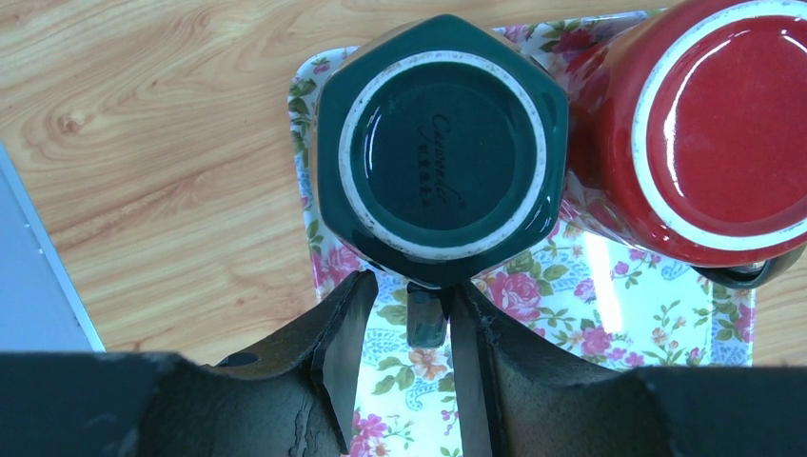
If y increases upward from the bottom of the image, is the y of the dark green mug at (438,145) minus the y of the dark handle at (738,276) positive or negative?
positive
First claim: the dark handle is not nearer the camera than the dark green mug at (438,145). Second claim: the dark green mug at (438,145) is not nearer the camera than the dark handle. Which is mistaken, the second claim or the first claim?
the second claim
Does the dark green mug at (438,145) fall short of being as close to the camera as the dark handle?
no
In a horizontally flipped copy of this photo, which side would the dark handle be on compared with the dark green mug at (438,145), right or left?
left
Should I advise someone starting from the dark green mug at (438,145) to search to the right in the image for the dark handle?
yes
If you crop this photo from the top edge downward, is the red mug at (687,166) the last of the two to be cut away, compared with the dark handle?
no
